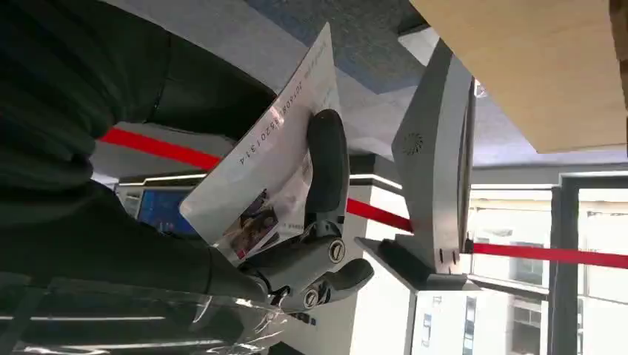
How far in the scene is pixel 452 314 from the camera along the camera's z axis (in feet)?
11.46

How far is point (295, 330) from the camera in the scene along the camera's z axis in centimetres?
350.6

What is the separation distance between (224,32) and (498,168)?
9.624 feet

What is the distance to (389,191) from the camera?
11.429 feet

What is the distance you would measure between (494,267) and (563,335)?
0.78m

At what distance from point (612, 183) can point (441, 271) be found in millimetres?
2744

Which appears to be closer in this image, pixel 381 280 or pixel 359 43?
pixel 359 43

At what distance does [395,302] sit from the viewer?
3641mm

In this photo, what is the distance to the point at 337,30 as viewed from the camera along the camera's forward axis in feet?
4.93

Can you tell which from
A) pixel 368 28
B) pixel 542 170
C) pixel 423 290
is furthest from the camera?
pixel 542 170

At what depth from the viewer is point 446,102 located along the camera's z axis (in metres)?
1.25

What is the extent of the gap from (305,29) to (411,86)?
0.78 m

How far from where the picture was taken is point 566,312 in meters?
2.69

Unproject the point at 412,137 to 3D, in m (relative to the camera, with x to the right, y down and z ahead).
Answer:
(0.400, -0.174, 1.303)

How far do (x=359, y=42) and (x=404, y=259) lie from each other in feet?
3.50

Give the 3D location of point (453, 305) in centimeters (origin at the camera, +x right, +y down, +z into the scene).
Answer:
(153.3, 138.5, 351.2)

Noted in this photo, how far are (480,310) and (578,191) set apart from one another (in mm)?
1488

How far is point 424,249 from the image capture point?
3.772 ft

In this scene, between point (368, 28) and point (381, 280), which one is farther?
point (381, 280)

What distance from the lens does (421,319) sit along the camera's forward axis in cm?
373.0

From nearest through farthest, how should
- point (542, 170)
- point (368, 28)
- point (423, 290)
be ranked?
point (423, 290), point (368, 28), point (542, 170)

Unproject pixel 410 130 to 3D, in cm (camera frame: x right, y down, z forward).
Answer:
(39.6, -20.3, 131.9)

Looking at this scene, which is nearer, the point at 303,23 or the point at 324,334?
the point at 303,23
